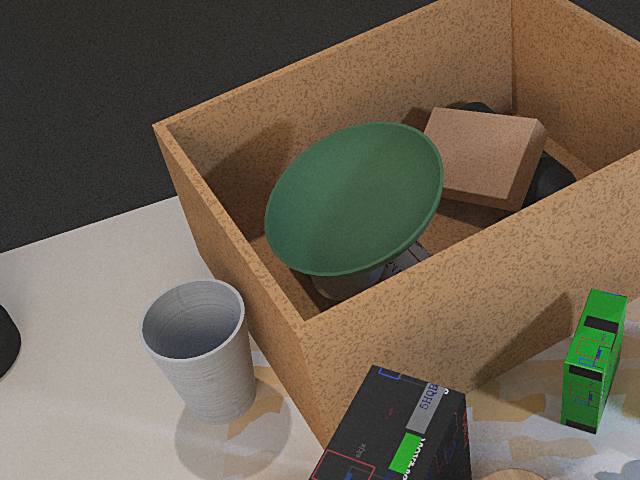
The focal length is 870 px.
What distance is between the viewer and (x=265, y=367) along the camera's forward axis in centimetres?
79.4

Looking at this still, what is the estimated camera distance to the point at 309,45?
2663 mm

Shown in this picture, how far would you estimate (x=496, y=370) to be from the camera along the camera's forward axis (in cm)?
74.0

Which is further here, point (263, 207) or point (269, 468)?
point (263, 207)

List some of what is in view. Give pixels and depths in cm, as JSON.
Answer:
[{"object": "cup", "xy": [196, 332], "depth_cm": 76.6}, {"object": "bowl", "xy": [355, 200], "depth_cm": 75.1}]

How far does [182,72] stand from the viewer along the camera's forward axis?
105.13 inches

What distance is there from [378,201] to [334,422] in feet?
0.622

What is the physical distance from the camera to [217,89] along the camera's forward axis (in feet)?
8.444

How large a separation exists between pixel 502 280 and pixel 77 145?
2.023 metres

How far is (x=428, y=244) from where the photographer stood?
0.866 metres

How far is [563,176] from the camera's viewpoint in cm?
82.2

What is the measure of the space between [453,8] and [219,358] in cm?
42.8

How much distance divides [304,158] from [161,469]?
0.292 m

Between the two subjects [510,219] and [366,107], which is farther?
[366,107]

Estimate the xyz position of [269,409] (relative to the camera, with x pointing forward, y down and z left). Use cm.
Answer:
(76.1, 14.7, 4.4)

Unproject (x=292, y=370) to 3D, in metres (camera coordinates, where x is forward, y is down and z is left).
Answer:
(0.684, 0.102, 0.021)

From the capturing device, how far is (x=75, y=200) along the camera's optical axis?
90.97 inches

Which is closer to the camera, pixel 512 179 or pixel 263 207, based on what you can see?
pixel 512 179
